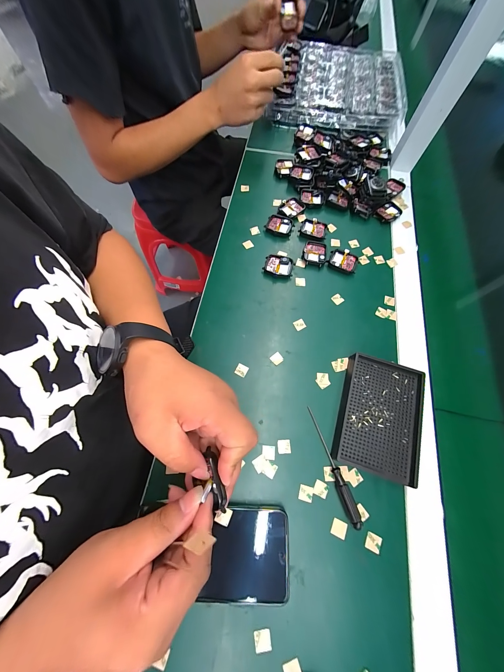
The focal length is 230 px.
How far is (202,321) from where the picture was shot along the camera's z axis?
35.1 centimetres

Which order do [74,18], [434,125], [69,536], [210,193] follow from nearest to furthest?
[69,536]
[74,18]
[434,125]
[210,193]

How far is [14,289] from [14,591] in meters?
0.21

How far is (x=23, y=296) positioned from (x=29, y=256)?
3.4cm

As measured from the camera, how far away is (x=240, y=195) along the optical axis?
456 millimetres

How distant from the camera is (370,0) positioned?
68.2 cm

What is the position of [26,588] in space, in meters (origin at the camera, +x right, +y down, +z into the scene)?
(-0.159, 0.178, 0.165)

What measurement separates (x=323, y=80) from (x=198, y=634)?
0.93 m

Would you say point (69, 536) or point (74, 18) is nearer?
point (69, 536)

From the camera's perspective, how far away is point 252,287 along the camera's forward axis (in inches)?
14.68

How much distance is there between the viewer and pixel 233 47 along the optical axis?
1.845ft

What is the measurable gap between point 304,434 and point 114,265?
0.31 meters

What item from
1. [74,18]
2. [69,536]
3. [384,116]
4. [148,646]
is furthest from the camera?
[384,116]

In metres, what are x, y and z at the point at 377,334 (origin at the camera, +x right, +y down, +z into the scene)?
(0.188, -0.002, 0.350)

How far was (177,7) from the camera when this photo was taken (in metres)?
0.47

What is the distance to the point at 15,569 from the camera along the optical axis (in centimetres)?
16.2

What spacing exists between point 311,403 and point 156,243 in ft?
2.79

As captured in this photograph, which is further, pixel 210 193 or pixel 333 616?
pixel 210 193

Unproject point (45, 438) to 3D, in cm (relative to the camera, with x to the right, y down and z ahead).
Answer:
(-16.0, 7.9, 18.1)

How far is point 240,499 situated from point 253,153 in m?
0.62

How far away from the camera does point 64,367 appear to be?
0.609 ft

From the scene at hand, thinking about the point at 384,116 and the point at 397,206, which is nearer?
the point at 397,206

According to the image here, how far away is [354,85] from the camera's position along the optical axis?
51.1cm
